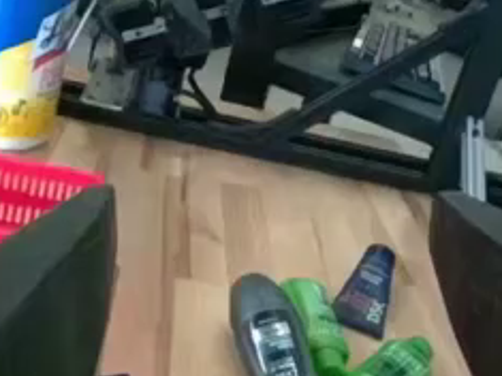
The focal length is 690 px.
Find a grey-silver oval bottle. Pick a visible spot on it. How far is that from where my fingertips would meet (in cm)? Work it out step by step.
Where the fingertips would meet: at (277, 217), depth ≈ 11.0 cm
Grey-silver oval bottle: at (265, 325), depth ≈ 44.8 cm
Ahead = object depth − fingertip depth = 44.8 − 11.0 = 33.8 cm
Right of the fingertips ≈ 2.4 cm
Down from the fingertips ≈ 13.0 cm
Distance = √(ahead² + right² + down²) = √(33.8² + 2.4² + 13.0²) = 36.3 cm
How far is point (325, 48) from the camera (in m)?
0.97
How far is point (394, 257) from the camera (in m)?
0.59
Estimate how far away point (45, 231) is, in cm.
8.7
